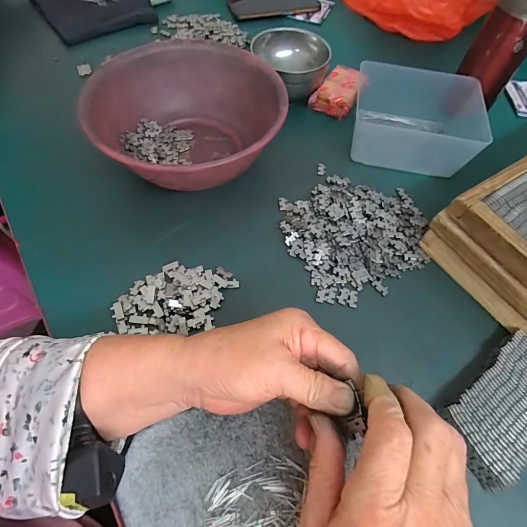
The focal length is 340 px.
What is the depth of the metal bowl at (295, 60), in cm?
47.9
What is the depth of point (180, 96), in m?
0.356
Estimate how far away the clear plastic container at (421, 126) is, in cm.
44.4
